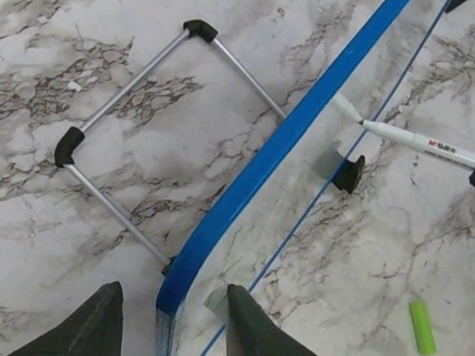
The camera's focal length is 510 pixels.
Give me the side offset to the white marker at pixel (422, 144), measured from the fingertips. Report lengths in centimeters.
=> Should be 13.4cm right.
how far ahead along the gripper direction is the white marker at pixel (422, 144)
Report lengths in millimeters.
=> Approx. 140mm.
